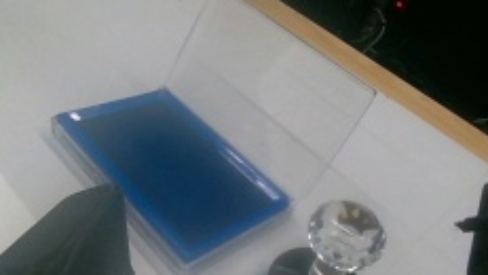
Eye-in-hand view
Give me the width of the crystal knob, please. I need it in cm.
=> approximately 3.1 cm
Compute the depth of the crystal knob in camera coordinates. I need it in cm.
=> approximately 19.7 cm
